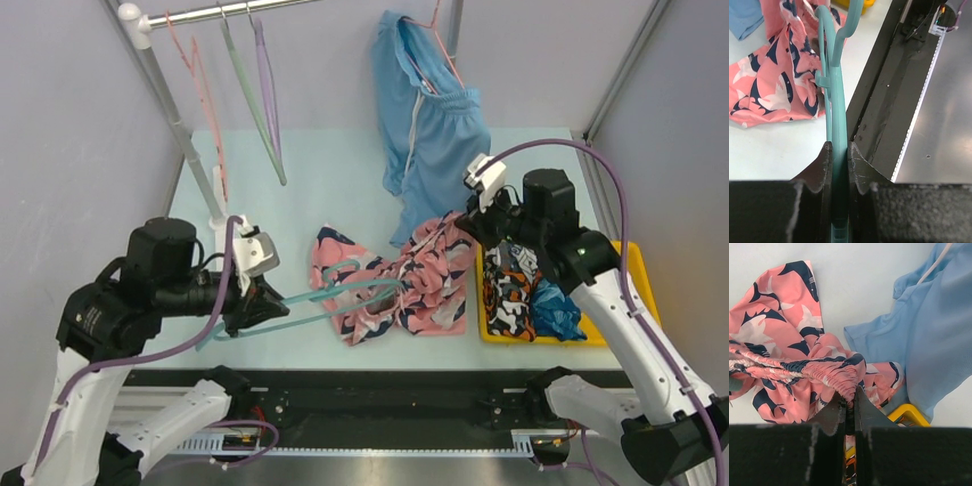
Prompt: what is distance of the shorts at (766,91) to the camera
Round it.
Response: Roughly 17 inches

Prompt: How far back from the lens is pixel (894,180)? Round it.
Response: Roughly 18 inches

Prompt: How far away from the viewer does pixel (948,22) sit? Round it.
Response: Roughly 22 inches

